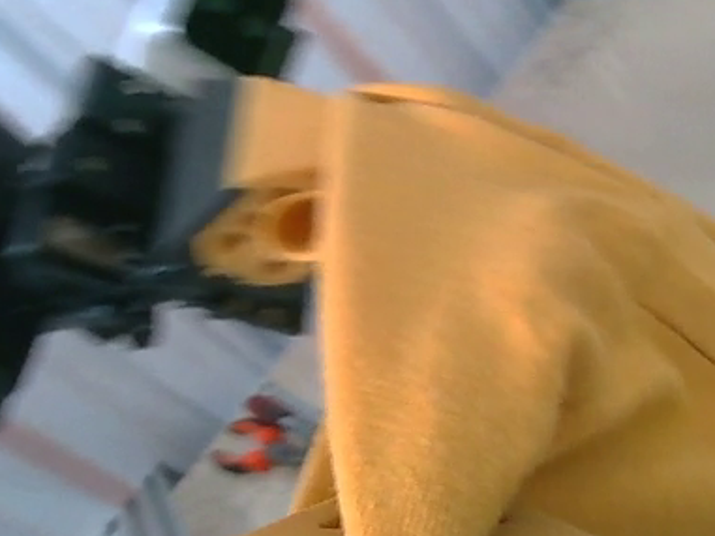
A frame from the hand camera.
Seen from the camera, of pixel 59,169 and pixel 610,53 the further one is pixel 610,53.
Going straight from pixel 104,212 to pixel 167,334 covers 579 mm.
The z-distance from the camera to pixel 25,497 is 777 mm.
